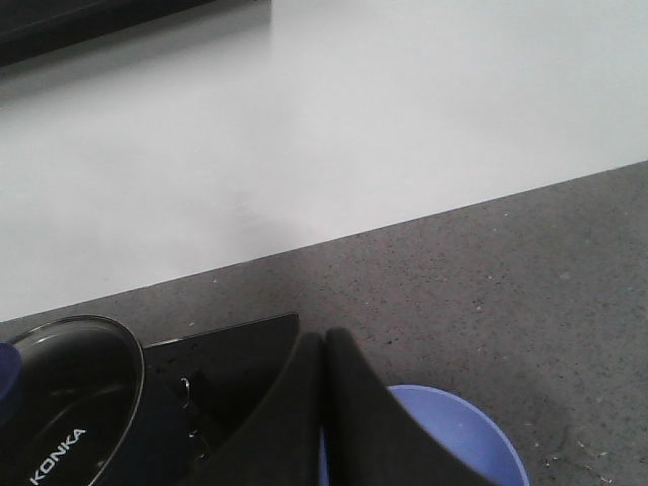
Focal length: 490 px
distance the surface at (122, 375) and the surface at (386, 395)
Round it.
32 cm
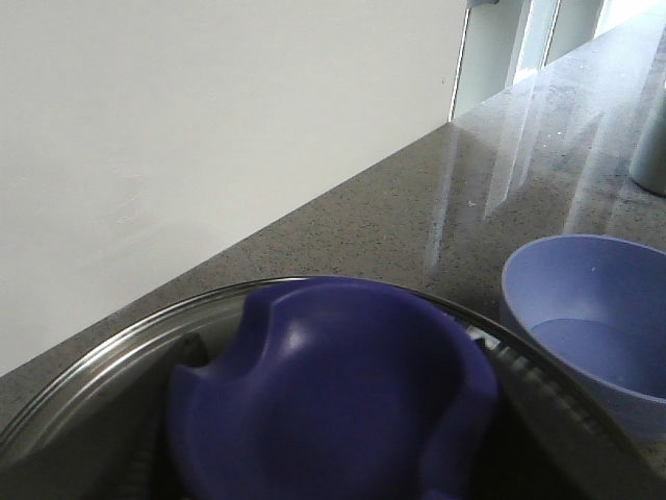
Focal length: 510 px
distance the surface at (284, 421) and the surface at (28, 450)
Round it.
9 cm
